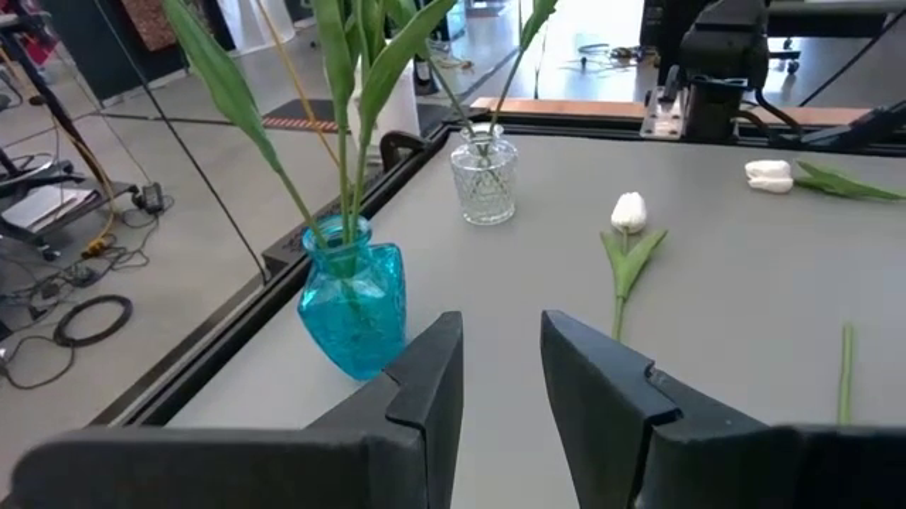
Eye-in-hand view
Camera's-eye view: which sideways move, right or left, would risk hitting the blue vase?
left
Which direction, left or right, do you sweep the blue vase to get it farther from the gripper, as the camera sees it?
left
